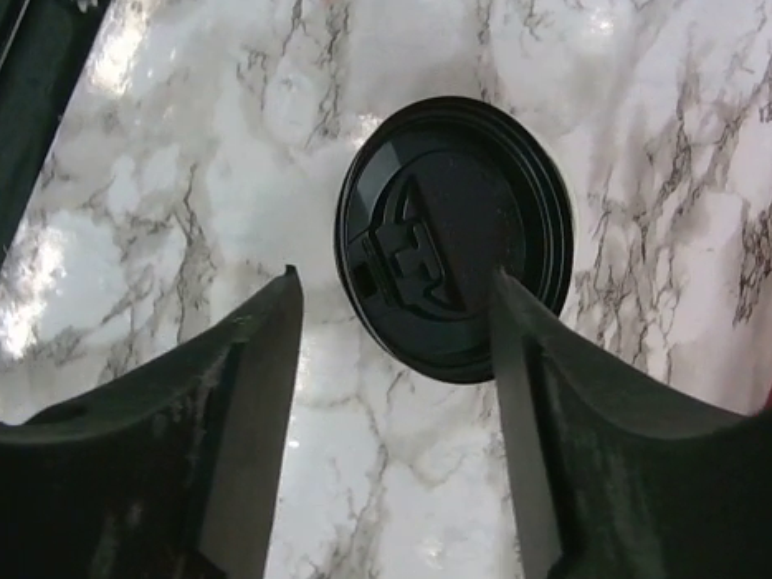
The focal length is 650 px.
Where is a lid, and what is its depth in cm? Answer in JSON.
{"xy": [453, 235], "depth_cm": 21.8}
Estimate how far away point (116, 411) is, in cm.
7.7
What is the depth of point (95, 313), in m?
0.295
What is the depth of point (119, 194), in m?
0.297
